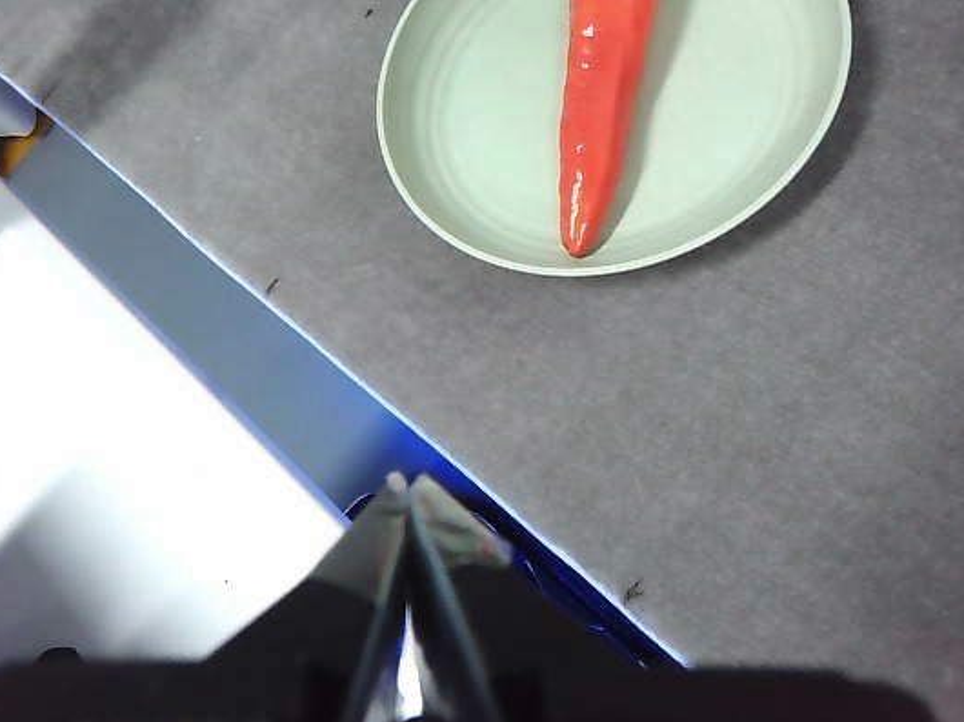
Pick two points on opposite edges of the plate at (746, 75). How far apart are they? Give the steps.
Real size ≈ 19.7 cm
Edge pixels: (376, 103), (843, 85)
Apparent size = √((843 − 376)² + (103 − 85)²) = 467 px
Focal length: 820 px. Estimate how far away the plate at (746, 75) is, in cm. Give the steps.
Depth = focal length × real size ÷ apparent size = 820 × 19.7 ÷ 467 = 34.6 cm
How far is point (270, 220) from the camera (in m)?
0.416
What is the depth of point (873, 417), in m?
0.298
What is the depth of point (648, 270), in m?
0.344
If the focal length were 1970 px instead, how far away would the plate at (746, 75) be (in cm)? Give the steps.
Depth = focal length × real size ÷ apparent size = 1970 × 19.7 ÷ 467 = 83.1 cm
